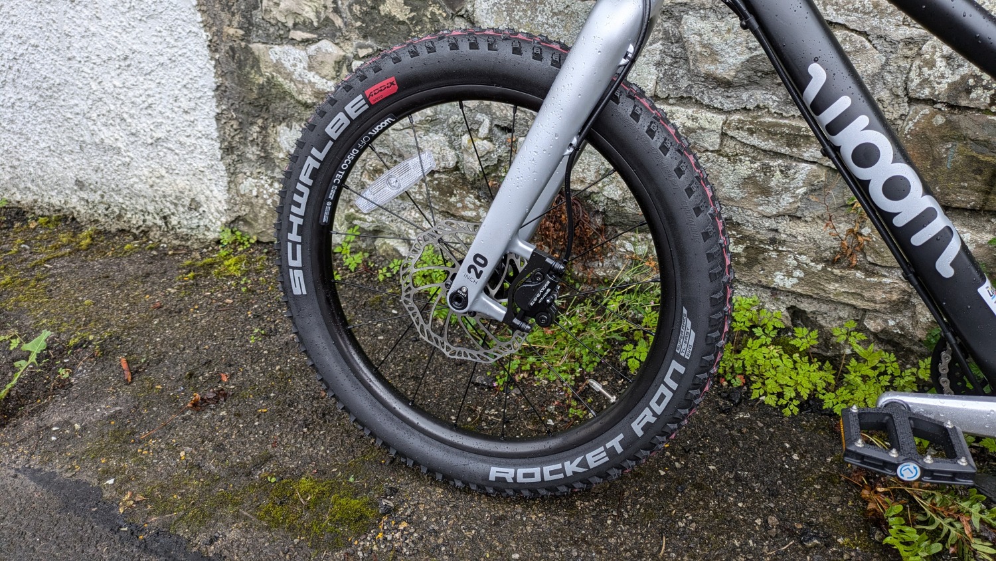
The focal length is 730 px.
[request] Camera-wise, pixel <333, 468> or the bicycle pedal near <906, 447>, which is closer? Reply in plain English.
[reply] The bicycle pedal near <906, 447>, it seems.
[request] Tell me how far into the scene the black brake caliper near <535, 292> sits, measured from the camera. Reply in plain English.
[reply] 69.1 cm or so.
[request] Checking: how far is pixel <534, 423> from my camera right now? Reply in plain English.
[reply] The depth is 88.5 cm.
[request] distance from camera to pixel <708, 63>? Reply in plain English.
[reply] Maybe 85.7 cm.
[request] For this image, determine the depth of pixel <819, 466>. Reply in plain English.
[reply] It's roughly 82.5 cm from the lens.
